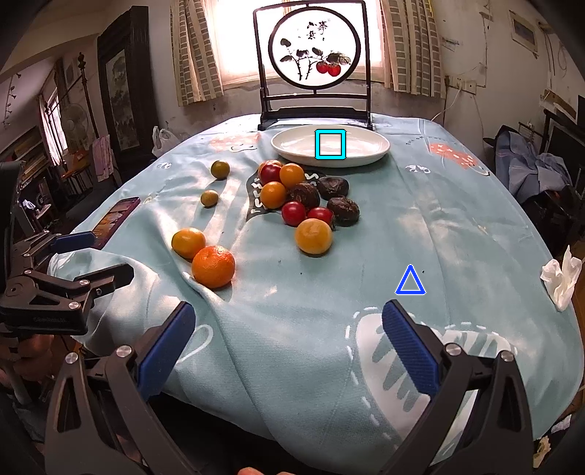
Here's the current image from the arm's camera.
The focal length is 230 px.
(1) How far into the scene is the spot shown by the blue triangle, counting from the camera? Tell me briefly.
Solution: Approximately 19.6 cm.
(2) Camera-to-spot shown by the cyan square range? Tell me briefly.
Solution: That's 49.0 cm.
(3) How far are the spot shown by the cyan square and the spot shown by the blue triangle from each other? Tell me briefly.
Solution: Approximately 39.3 cm.
